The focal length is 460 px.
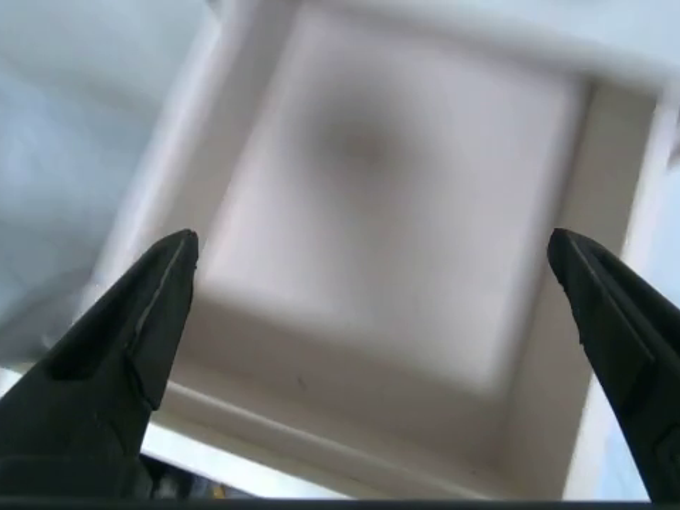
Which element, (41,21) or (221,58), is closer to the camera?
(221,58)

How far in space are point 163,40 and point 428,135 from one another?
29.7cm

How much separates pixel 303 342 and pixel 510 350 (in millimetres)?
202

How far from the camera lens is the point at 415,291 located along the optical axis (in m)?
0.46

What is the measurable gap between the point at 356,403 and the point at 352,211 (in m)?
0.19

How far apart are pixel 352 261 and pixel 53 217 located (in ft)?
2.42

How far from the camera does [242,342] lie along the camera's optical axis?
0.46 metres

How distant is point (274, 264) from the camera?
46.9 centimetres

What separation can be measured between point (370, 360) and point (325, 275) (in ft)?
0.31

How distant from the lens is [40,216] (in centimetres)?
91.6

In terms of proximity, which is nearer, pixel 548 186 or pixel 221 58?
pixel 221 58

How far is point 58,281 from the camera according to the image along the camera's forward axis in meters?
0.89

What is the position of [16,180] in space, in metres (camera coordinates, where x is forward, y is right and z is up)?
(0.931, -0.651, 0.150)

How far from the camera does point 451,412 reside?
0.45 metres

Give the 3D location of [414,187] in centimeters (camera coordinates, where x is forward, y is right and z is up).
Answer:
(48.1, 7.7, 7.0)

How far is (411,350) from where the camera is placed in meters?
0.45

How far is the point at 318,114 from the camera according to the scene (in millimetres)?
495

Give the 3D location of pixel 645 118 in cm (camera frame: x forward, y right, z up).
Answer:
(36.3, 24.1, 10.8)

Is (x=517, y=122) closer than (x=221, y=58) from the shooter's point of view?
No

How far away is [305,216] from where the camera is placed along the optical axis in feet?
1.56

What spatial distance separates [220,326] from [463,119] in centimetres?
33.4
